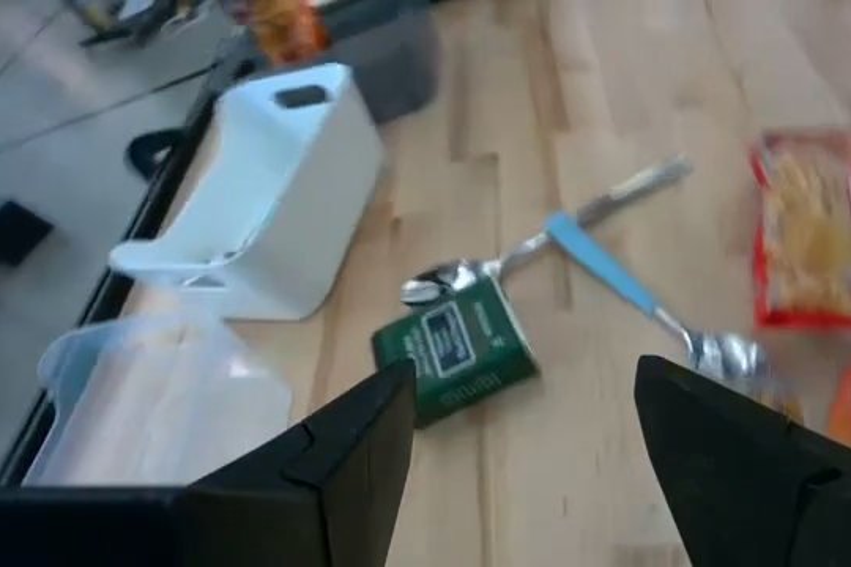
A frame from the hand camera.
Determine if the end effector, advanced 10 inches along its pointing direction, would still be short of the green rectangular tin at (454, 355).
a: No b: Yes
=> a
How far into the scene is the blue-handled metal spoon at (642, 304), counting from the camera?
a: 18 inches b: 11 inches
=> b
Which way must you shift to be aligned with the green rectangular tin at (454, 355): left or right?
a: left b: right
=> a
The blue-handled metal spoon at (642, 304) is on the left or the right of the end effector?
a: left b: right
=> b
